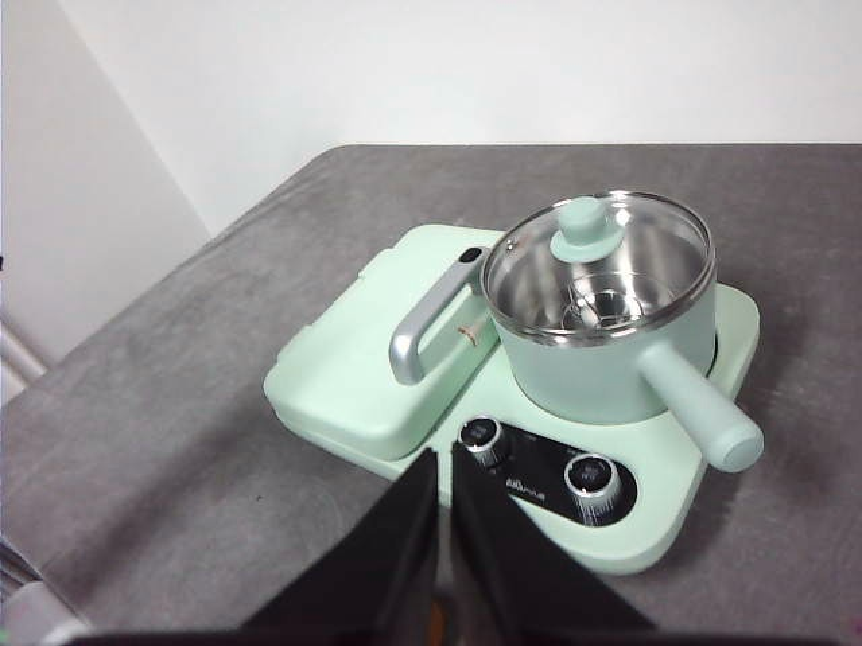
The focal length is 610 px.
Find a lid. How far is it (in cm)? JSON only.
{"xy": [600, 268], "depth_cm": 42.7}
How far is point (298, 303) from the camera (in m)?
0.770
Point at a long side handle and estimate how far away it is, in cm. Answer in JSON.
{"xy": [406, 364], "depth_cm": 45.7}
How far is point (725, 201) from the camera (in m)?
0.658
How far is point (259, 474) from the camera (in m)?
0.569
